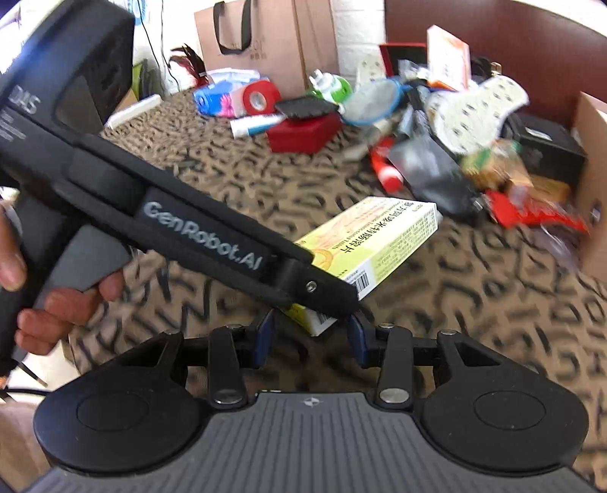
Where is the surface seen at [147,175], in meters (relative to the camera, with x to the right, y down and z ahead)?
(-0.043, -0.018, 0.063)

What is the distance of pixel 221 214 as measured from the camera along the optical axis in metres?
0.072

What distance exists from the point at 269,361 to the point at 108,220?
12.4 cm

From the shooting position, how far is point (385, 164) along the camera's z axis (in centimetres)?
28.1

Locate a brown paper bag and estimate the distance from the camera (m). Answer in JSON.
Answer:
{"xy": [265, 41], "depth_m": 0.440}

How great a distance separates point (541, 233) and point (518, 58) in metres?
0.321

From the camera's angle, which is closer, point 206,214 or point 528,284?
point 206,214

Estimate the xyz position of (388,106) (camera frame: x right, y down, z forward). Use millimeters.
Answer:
(100, -183, 331)

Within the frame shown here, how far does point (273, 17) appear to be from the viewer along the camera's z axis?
1.288 feet

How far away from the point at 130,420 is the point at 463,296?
0.633 feet

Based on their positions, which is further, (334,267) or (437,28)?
(437,28)

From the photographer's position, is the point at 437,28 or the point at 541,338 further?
the point at 437,28

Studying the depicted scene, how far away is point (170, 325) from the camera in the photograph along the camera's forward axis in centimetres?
17.8

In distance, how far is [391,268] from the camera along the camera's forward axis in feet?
0.523

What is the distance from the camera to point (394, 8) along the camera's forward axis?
1.187 ft

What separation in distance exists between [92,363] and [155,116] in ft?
2.282

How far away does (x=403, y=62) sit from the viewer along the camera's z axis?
14.47 inches

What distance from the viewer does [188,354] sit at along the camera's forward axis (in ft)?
0.276
